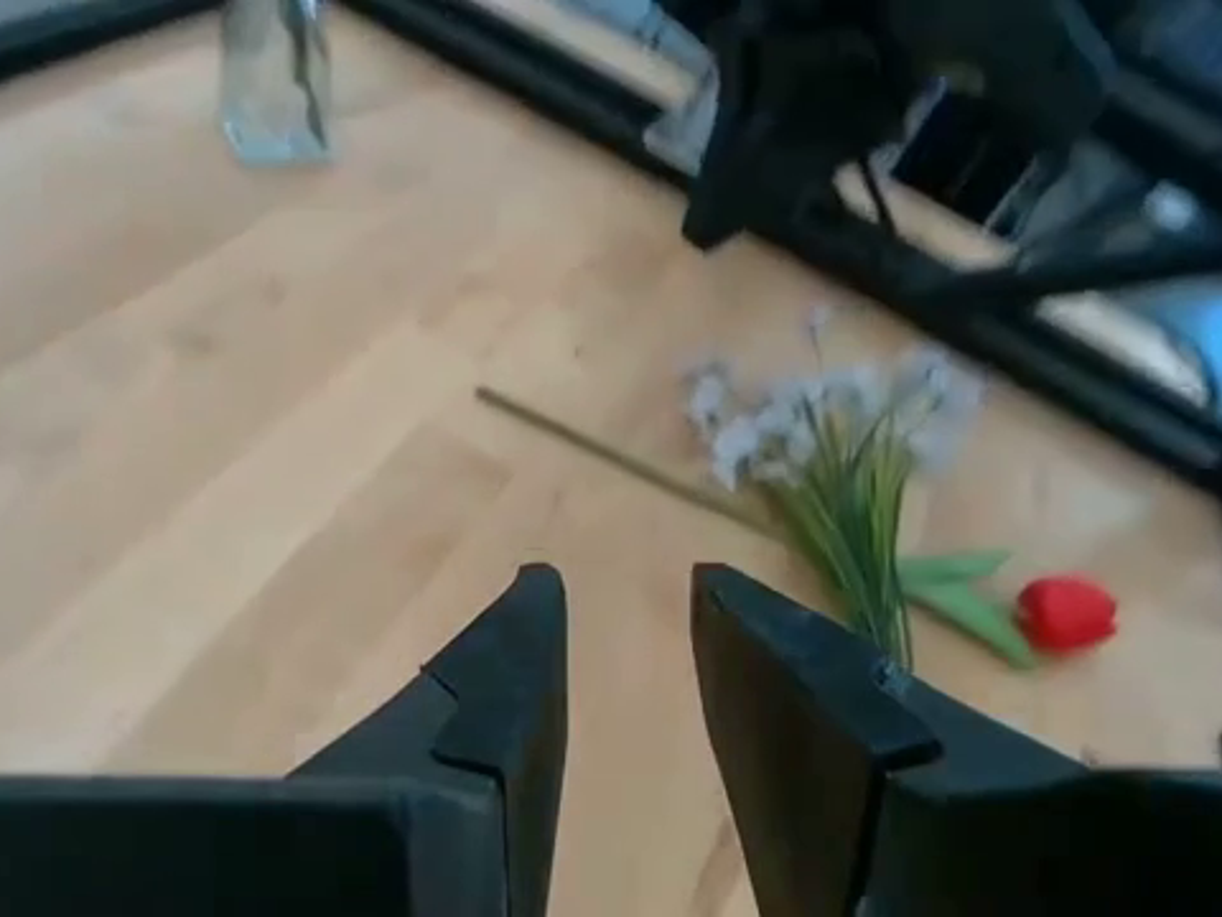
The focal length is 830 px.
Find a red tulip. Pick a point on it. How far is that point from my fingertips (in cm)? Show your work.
Where the fingertips would meet: pixel (622, 611), depth ≈ 11.0 cm
Red tulip: pixel (1067, 610), depth ≈ 38.9 cm
Forward = object depth - fingertip depth = 38.9 - 11.0 = 27.9 cm
Right of the fingertips ≈ 23.8 cm
Down from the fingertips ≈ 4.9 cm
Straight-line distance = √(forward² + right² + down²) = √(27.9² + 23.8² + 4.9²) = 37.0 cm
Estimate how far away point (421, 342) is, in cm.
40.6
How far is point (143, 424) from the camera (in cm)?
33.4
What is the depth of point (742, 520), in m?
0.39
